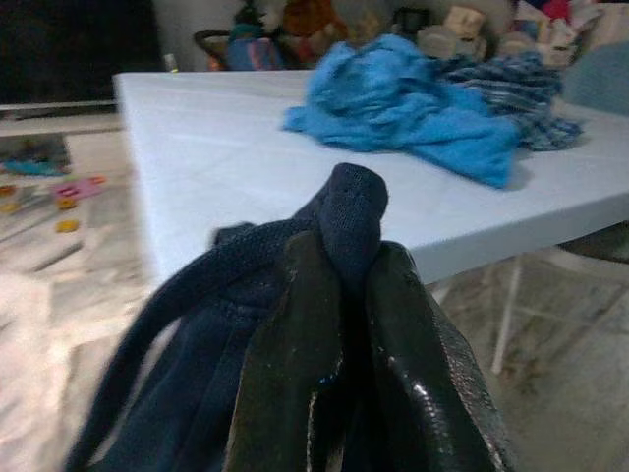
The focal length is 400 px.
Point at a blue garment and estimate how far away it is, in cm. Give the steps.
Position in the image: (376, 97)
Opposite edges: (311, 77), (516, 129)
Apparent size = √((516 − 311)² + (129 − 77)²) = 211 px
Physical size ≈ 24.7 cm
Distance from the camera = focal length × physical size ÷ apparent size = 400 × 24.7 ÷ 211 = 46.8 cm
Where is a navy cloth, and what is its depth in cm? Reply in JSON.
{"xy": [518, 88], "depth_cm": 53.8}
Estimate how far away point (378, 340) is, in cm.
6.4
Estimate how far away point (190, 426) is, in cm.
10.0
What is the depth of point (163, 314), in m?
0.111
